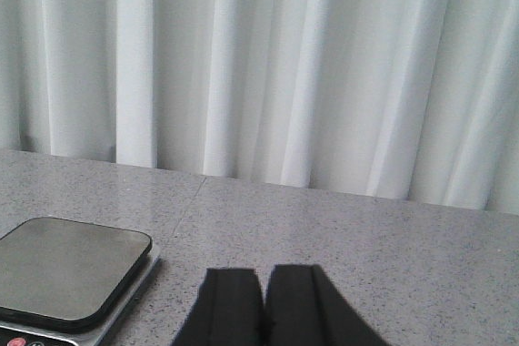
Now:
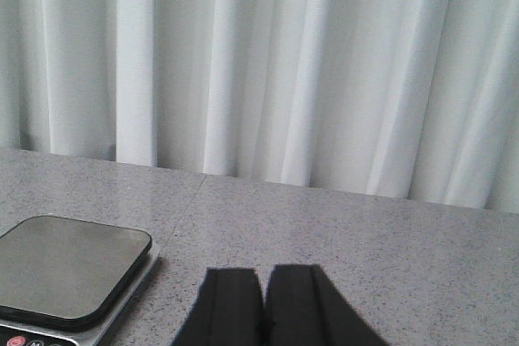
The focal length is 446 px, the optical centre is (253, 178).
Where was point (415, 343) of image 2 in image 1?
[415, 344]
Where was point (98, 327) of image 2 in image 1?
[98, 328]
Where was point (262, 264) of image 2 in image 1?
[261, 265]
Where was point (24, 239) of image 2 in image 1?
[25, 240]
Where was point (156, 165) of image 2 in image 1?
[156, 166]
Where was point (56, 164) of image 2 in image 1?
[56, 165]
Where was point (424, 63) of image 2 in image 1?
[423, 64]
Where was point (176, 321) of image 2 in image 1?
[176, 323]
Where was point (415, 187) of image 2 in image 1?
[415, 188]
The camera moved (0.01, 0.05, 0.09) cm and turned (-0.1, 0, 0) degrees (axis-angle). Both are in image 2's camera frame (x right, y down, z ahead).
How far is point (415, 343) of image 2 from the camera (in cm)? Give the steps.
Same point in image 1: (415, 344)
Lens distortion: small
Corrected for the turn = (415, 344) rotated by (0.1, 0, 0) degrees = (415, 343)
Parallax in x = 415 − 415 = 0 px, too small to triangulate
Depth by eye ≈ 40.1 cm
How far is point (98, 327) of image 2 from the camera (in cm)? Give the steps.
Same point in image 1: (98, 328)
Lens distortion: small
Corrected for the turn = (98, 328) rotated by (0.1, 0, 0) degrees = (98, 327)
Parallax in x = 98 − 98 = 0 px, too small to triangulate
Depth by eye ≈ 35.1 cm
